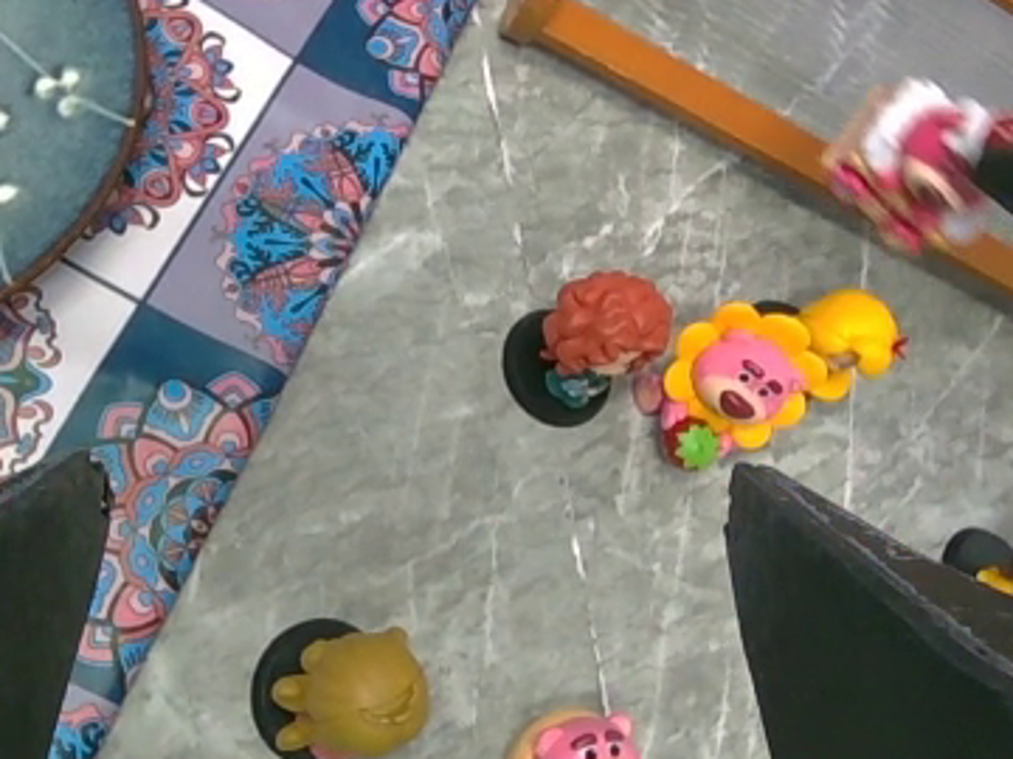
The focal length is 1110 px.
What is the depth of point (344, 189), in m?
0.408
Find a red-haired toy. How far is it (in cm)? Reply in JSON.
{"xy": [609, 330], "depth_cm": 37.8}
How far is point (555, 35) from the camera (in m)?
0.445
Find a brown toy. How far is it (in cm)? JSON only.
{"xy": [339, 695], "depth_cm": 31.2}
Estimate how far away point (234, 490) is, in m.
0.368
